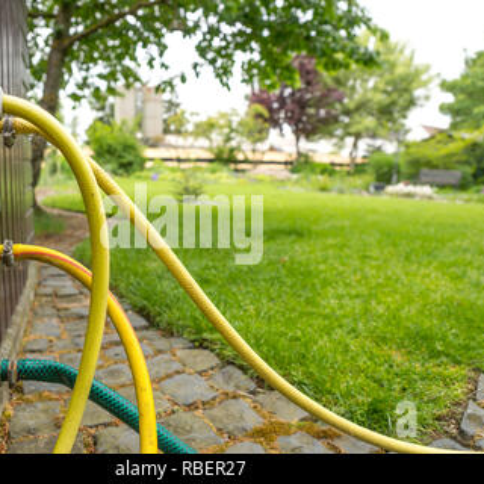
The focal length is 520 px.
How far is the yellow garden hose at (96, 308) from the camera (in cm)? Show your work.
Edges: (17, 97), (69, 453)
Physical size ≈ 25.7 cm
Size in pixels = √((69 − 17)² + (453 − 97)²) = 360 px
Depth = focal length × physical size ÷ size in pixels = 520 × 25.7 ÷ 360 = 37.1 cm
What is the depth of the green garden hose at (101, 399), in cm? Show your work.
Edges: (1, 362), (196, 452)
Physical size ≈ 19.9 cm
Size in pixels = √((196 − 1)² + (452 − 362)²) = 215 px
Depth = focal length × physical size ÷ size in pixels = 520 × 19.9 ÷ 215 = 48.1 cm
